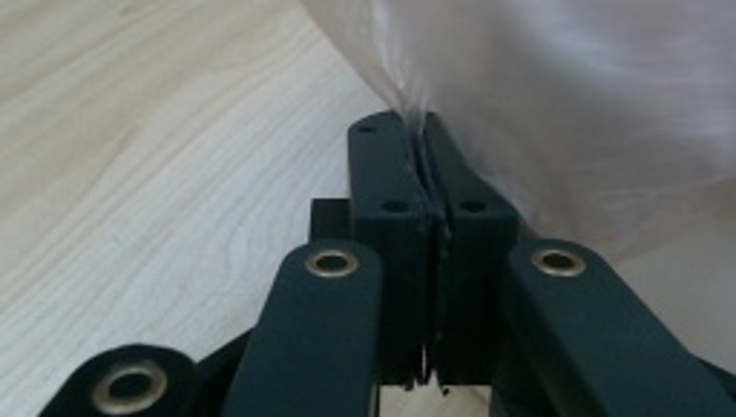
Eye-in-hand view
Operator: Camera-to-spot at x=90, y=102 range (centimeters)? Tell me briefly.
Robot: I'd estimate 27 cm.
Operator: Find which of the spot at x=150, y=280 and the spot at x=438, y=24 lies farther from the camera. Tell me briefly.
Robot: That's the spot at x=150, y=280.
Operator: Tell me the distance between the spot at x=12, y=340 and the spot at x=7, y=24. In centimeters, please. Tell me briefly.
Robot: Just about 16 cm.
